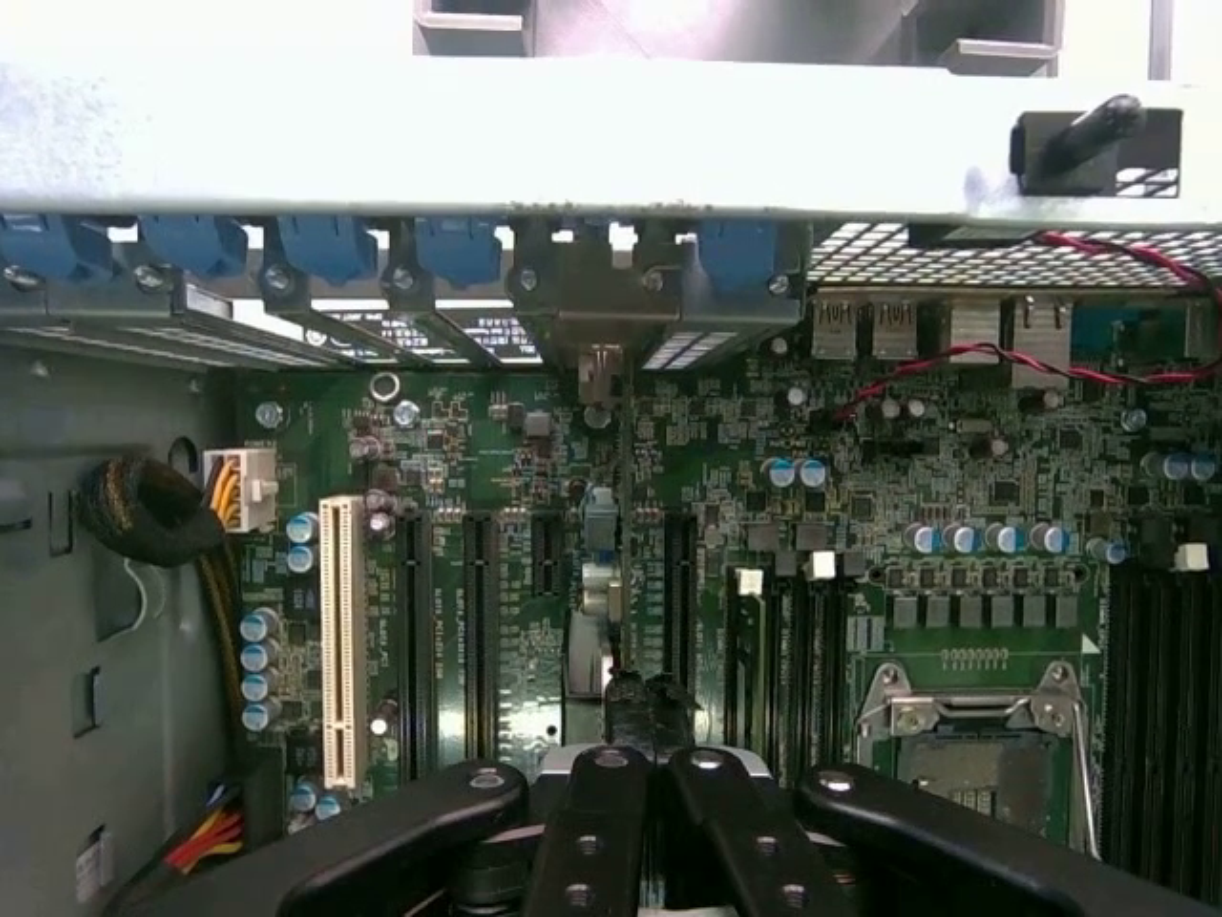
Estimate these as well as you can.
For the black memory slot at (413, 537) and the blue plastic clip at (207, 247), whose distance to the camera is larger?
The black memory slot

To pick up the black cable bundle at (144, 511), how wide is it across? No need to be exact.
0.03 meters

